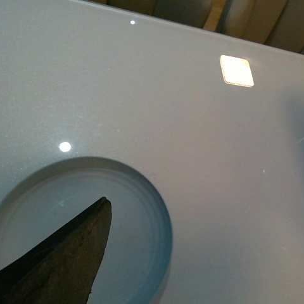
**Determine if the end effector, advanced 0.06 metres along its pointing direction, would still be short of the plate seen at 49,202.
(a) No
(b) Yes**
b

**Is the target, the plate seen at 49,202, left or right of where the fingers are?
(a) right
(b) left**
b

